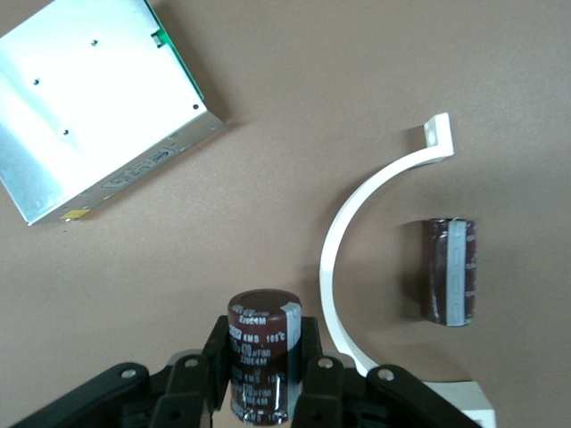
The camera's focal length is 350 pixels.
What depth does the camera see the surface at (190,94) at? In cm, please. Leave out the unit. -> 19.2
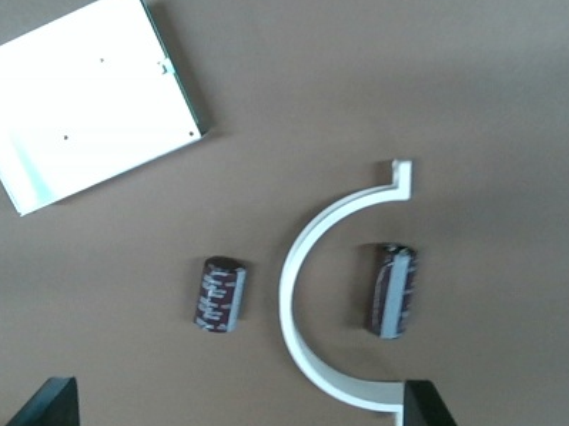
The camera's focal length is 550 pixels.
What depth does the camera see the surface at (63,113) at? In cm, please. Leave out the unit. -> 33.7
